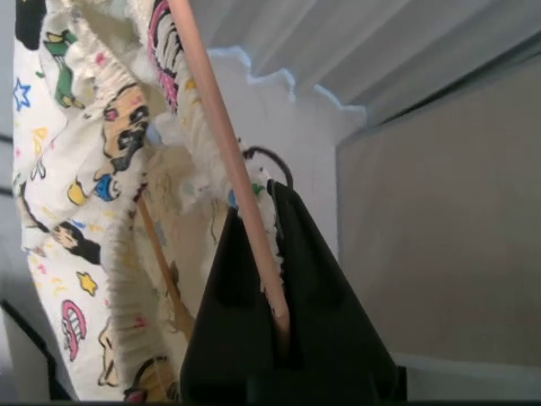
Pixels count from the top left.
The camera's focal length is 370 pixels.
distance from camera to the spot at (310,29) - 50.3 inches
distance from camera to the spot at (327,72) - 57.9 inches
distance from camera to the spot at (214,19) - 47.5 inches
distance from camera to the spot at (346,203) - 58.6 inches
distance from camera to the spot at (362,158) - 57.9 inches
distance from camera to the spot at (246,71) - 55.0 inches
